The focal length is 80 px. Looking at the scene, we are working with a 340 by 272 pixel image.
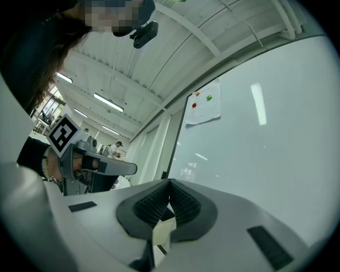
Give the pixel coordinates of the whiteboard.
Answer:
[258,148]

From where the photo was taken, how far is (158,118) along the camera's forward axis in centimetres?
250.9

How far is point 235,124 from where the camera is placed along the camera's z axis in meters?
0.218

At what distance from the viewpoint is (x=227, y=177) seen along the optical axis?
0.170 metres

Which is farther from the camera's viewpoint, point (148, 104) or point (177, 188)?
point (148, 104)

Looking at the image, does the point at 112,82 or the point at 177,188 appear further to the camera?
the point at 112,82

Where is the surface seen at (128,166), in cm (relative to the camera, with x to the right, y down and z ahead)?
(-8.4, 6.1, 15.3)

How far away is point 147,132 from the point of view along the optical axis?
3.462m

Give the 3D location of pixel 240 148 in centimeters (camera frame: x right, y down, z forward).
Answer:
(18.4, 3.3, 17.7)

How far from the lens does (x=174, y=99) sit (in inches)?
76.08

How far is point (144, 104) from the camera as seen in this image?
95.34 inches

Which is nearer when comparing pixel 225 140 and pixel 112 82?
pixel 225 140

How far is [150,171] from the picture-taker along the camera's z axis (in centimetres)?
159.8

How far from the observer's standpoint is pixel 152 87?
6.174 ft

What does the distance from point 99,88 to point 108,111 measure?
913mm

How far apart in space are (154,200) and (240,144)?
23.7 centimetres

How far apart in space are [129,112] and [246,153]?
350.1cm

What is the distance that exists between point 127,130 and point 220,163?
5.093 m
